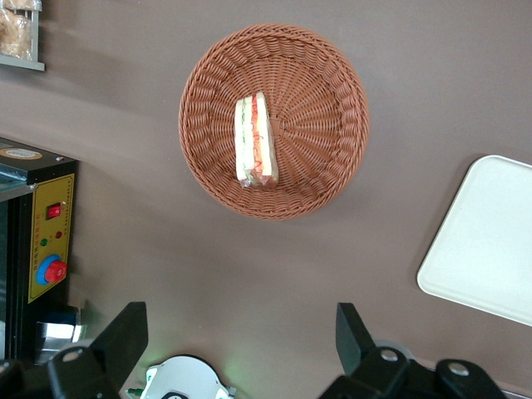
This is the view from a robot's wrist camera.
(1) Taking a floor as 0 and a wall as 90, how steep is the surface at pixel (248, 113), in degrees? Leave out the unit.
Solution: 46
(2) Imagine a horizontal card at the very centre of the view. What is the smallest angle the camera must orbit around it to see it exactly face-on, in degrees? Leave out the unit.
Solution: 17
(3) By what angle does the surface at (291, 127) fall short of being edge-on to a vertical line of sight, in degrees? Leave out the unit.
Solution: 88
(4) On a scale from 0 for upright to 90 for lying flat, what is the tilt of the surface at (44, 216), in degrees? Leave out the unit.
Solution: 2
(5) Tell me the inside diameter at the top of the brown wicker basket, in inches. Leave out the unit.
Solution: 11
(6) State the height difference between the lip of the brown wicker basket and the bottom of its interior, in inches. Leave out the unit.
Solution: 2
